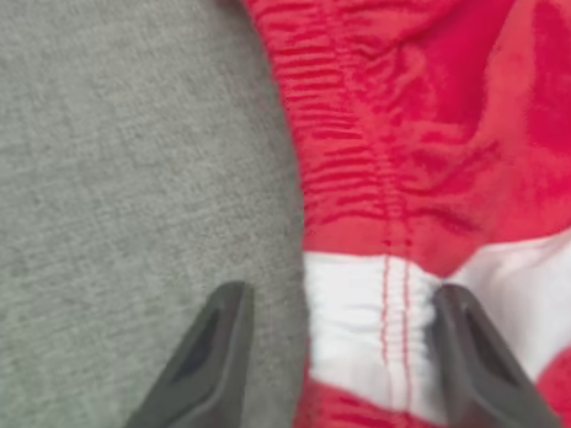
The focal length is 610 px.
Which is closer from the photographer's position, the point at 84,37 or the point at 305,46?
the point at 305,46

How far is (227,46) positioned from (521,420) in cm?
10.4

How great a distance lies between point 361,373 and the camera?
0.298 ft

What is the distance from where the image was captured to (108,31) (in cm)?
14.4

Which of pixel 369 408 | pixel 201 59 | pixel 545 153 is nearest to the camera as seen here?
pixel 369 408

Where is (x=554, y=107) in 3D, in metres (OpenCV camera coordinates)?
(0.053, -0.021, 0.116)

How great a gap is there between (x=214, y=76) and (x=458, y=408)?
0.294ft

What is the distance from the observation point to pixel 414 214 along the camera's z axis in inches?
4.13

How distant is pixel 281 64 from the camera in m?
0.12

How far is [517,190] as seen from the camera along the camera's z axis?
0.11 m

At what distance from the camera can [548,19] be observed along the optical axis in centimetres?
12.0

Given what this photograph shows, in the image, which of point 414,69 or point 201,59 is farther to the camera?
point 201,59

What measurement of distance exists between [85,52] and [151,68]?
1.5 cm

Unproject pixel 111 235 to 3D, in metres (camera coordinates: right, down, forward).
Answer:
(-0.032, 0.004, 0.116)

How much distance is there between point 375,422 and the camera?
89 millimetres

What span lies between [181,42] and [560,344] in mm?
103

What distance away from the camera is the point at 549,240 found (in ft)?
0.34

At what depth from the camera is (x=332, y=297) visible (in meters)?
0.10

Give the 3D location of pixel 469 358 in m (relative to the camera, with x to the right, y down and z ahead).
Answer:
(0.026, 0.021, 0.083)

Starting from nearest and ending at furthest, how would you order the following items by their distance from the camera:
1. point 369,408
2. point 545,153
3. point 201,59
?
point 369,408
point 545,153
point 201,59

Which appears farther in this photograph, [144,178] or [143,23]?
[143,23]

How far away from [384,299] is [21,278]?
6.3cm

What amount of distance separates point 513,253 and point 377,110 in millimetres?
36
